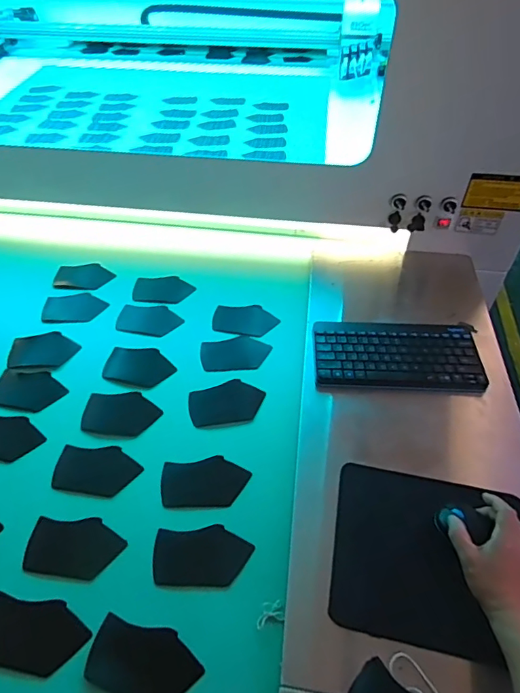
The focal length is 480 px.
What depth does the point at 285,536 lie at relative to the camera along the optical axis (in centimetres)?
67.8

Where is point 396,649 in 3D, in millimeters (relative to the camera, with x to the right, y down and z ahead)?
(155, 343, 577)

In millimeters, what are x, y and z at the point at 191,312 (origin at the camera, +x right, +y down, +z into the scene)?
(-143, -72, 974)

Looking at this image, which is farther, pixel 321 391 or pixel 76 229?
pixel 76 229

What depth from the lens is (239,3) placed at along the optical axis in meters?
1.900

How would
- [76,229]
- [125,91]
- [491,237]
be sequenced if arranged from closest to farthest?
[491,237] < [76,229] < [125,91]

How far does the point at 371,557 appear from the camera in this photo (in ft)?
2.110

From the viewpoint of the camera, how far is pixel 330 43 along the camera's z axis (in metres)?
2.014

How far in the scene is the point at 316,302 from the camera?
98.1 centimetres

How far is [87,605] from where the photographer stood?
24.49 inches

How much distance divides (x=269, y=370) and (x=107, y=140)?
111.6 cm

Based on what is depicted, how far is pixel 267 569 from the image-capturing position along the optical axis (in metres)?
0.658

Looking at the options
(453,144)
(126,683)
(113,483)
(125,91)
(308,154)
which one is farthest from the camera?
(125,91)

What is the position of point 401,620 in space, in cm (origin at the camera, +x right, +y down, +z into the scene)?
(16.6, 32.1, 59.5)

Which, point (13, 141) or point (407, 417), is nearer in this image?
point (407, 417)

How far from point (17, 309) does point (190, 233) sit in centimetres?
43.1

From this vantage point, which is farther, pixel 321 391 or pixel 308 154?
pixel 308 154

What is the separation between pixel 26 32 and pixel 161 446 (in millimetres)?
2298

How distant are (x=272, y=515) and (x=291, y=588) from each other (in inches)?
4.01

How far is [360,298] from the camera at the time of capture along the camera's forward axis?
3.556ft

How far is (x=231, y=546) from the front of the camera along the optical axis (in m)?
0.676

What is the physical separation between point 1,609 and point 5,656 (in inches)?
2.08

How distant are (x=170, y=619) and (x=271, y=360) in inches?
17.29
